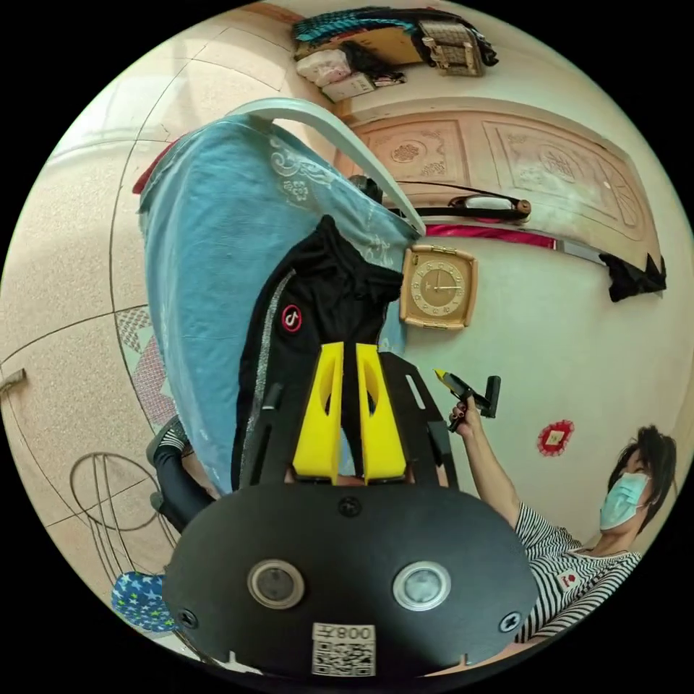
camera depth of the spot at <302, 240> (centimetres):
28.4
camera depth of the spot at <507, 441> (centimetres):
74.1
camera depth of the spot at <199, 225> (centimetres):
15.2
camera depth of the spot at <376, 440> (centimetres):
7.1
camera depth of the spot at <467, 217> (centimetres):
59.2
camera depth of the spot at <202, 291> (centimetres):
18.0
